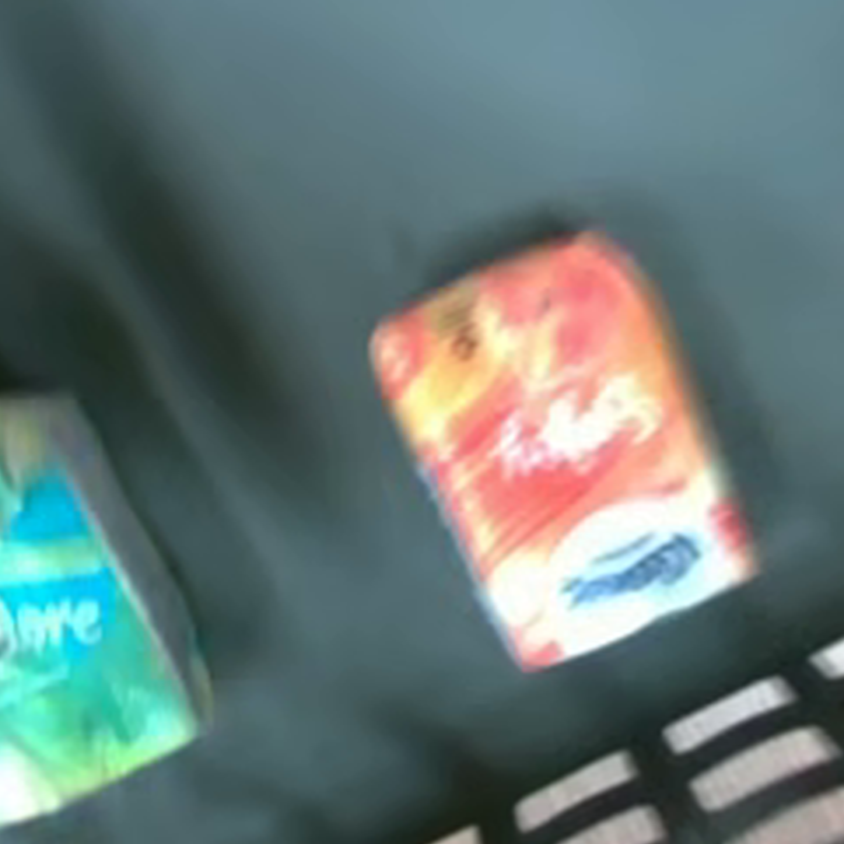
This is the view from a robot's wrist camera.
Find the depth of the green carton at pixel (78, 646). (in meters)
0.220 meters

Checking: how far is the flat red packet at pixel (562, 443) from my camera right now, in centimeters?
21.9 centimeters

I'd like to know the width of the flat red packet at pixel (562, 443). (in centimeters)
5.4 centimeters

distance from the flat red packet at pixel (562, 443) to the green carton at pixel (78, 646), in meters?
0.101 meters

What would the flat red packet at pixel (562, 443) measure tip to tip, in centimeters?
7.6 centimeters

